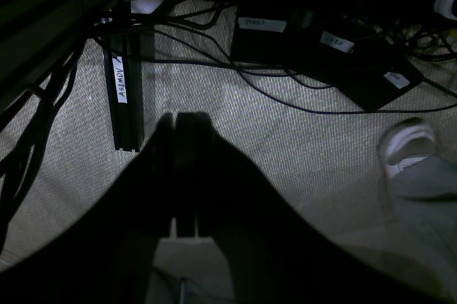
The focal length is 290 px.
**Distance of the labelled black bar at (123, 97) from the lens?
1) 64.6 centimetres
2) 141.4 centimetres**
1)

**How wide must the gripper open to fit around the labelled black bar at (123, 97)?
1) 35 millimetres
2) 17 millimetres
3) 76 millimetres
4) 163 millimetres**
3)

